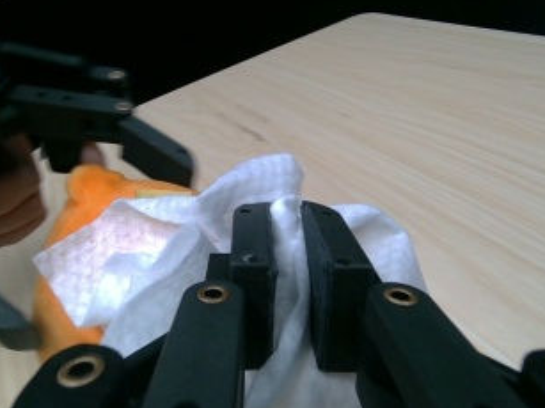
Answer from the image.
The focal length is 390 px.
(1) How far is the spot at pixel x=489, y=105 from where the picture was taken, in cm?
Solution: 35.6 centimeters or so.
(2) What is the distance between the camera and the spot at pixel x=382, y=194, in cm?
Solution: 28.5 centimeters, roughly.
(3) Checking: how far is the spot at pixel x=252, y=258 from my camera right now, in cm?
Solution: Looks like 7.5 centimeters.
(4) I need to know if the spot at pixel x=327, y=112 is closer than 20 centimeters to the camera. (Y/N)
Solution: N
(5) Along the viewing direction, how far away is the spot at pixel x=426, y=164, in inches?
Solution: I'd estimate 12.0 inches.
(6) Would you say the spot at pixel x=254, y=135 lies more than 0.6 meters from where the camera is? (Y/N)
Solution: N
